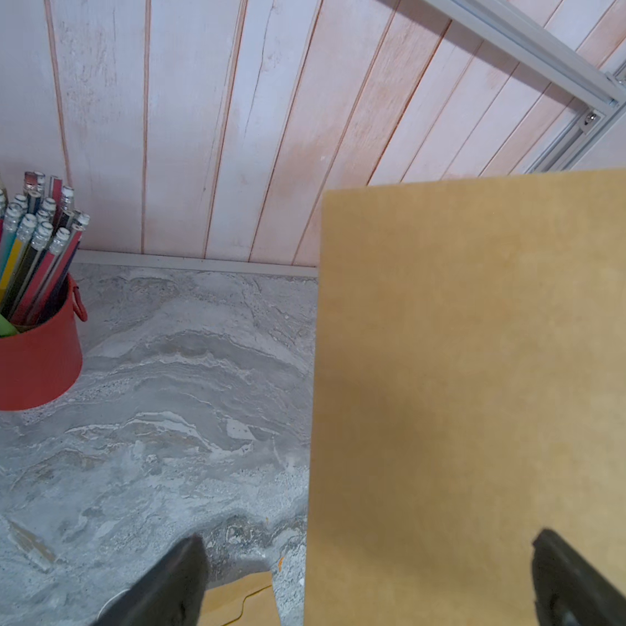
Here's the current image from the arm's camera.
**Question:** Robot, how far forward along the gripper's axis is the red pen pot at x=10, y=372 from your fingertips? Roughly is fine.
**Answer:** 0.19 m.

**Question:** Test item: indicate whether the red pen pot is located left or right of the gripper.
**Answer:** Left.

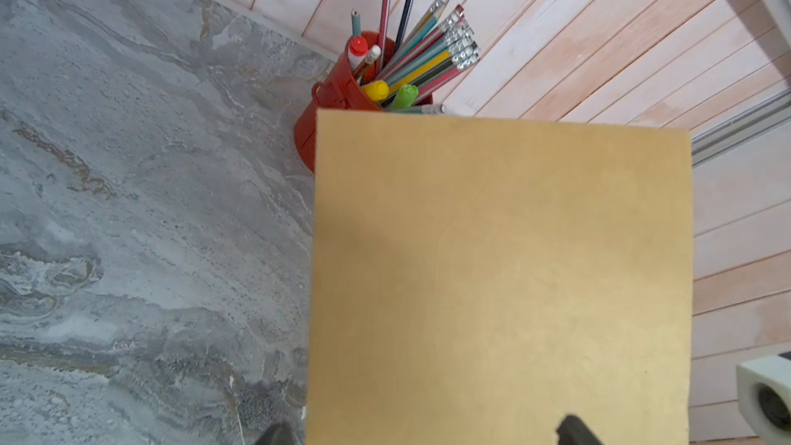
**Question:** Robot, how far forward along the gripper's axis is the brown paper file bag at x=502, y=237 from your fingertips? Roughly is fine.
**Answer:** 0.09 m.

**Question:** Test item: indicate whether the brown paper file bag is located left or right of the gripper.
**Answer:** Right.

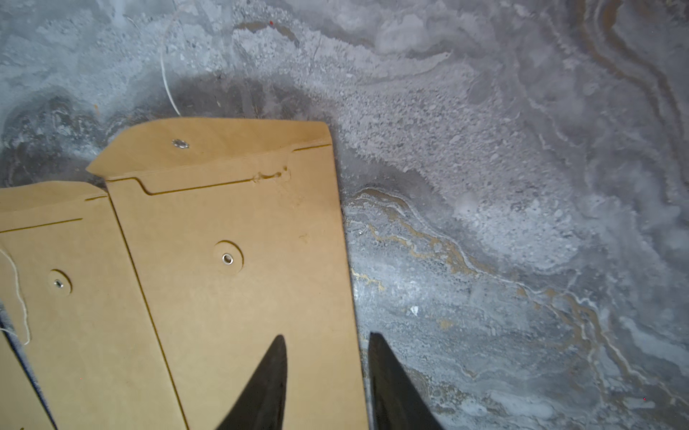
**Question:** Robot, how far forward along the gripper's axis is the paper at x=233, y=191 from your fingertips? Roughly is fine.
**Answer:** 0.09 m.

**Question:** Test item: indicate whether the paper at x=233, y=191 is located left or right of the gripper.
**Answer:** Left.

